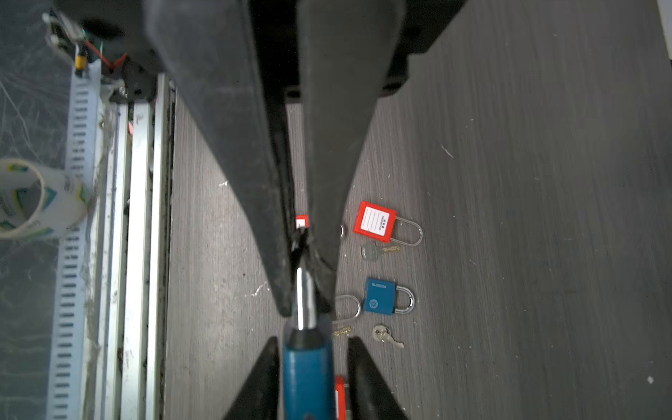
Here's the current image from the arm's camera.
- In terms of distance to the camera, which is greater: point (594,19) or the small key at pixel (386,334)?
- Point (594,19)
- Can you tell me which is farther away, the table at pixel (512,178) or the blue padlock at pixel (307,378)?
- The table
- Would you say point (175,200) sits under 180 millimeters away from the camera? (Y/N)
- N
